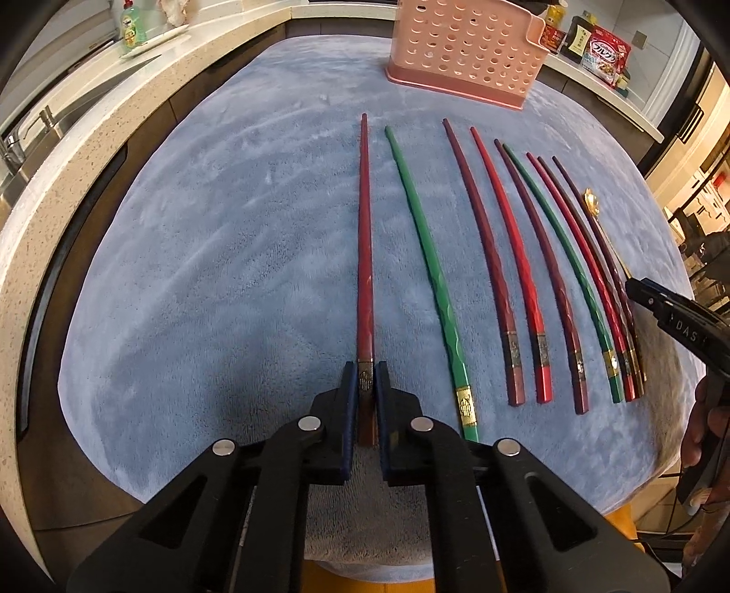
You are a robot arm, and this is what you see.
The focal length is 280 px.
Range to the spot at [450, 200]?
17.5 cm
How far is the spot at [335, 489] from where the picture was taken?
10.1 cm
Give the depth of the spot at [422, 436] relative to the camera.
6.9 cm
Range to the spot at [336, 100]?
22.2 cm
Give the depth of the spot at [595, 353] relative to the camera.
13.9 cm
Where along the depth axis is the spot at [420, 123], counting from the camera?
21.3 cm
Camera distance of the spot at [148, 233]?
14.6 cm
